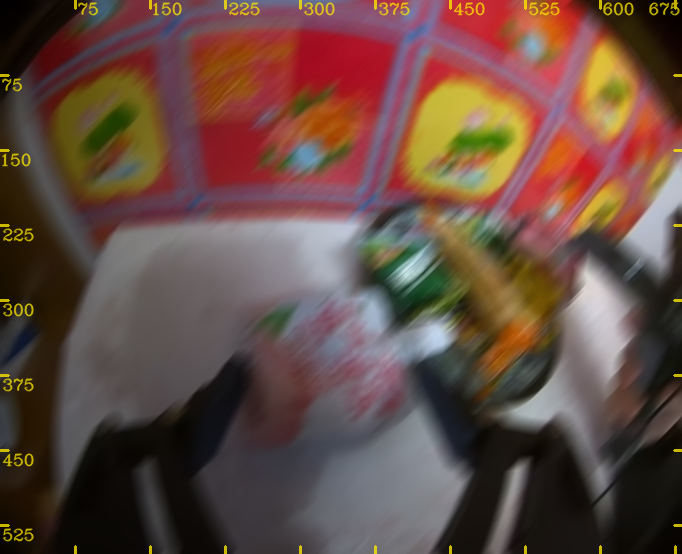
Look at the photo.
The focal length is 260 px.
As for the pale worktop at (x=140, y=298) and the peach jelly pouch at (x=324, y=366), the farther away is the pale worktop.
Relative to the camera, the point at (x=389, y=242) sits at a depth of 5.5 in.
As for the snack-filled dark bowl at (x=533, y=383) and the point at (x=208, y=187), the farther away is the point at (x=208, y=187).
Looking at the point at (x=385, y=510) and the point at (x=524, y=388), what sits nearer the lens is the point at (x=385, y=510).
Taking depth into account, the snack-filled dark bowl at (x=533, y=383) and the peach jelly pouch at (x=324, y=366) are 5.6 in apart.
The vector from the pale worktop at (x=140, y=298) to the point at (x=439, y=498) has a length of 8.4 in.
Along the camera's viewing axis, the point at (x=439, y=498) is 3.8 in out.
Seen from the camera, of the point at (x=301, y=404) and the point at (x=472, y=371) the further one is the point at (x=472, y=371).
